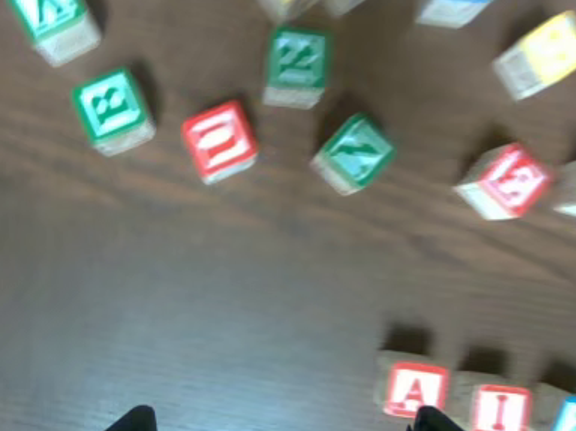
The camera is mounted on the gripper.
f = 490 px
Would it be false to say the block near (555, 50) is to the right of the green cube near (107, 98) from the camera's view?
no

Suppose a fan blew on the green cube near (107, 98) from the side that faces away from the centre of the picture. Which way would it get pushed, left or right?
right

